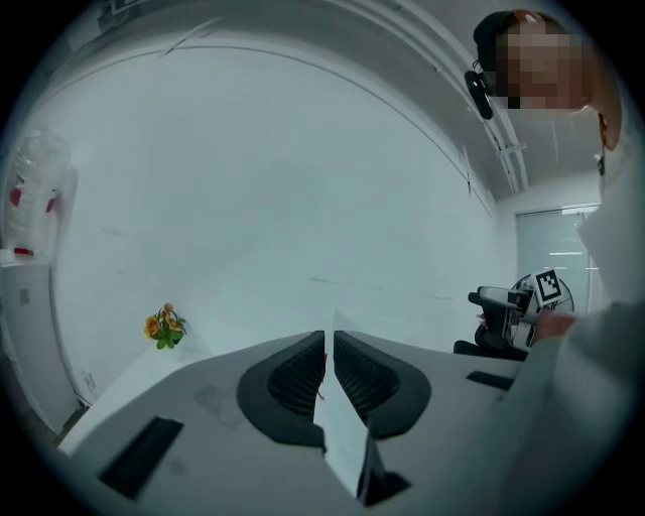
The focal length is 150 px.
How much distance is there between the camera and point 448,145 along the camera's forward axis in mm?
919

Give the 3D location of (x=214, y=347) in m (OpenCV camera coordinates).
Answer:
(-0.334, 0.274, 0.360)

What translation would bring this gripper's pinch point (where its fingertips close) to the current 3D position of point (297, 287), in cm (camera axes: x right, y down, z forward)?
(-9.1, 4.3, 35.3)

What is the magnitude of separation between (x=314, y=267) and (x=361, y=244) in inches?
7.72

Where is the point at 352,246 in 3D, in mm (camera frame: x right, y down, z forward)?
(99, -37, 536)

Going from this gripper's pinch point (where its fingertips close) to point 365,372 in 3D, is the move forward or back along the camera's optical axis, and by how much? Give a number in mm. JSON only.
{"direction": "back", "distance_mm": 38}

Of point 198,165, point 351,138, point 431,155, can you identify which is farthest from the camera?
point 431,155

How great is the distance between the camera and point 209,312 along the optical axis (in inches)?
14.26

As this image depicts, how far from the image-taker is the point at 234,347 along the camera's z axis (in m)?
0.384

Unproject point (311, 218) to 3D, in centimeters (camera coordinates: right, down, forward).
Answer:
(-4.1, -12.4, 47.9)

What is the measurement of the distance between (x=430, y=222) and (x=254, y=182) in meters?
0.854

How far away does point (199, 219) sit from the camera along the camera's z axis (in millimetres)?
353

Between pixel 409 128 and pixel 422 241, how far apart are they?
0.718 metres

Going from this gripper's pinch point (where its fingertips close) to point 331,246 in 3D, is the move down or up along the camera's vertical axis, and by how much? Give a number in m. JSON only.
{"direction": "up", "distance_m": 0.088}

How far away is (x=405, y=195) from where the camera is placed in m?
0.648

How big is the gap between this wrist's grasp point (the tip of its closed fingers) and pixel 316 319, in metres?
0.410

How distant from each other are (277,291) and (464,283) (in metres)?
1.296

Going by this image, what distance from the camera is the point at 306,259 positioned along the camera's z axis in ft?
1.557

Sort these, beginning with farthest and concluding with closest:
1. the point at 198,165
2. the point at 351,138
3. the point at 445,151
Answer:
the point at 445,151 → the point at 351,138 → the point at 198,165

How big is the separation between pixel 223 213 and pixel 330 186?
13.89 inches

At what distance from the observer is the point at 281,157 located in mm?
438

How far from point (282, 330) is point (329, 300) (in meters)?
0.179

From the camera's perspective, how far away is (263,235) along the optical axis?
0.425 metres

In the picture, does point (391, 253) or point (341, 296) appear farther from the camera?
point (391, 253)

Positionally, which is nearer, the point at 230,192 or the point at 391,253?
the point at 230,192

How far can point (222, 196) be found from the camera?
1.234ft

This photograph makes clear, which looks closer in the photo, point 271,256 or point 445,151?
point 271,256
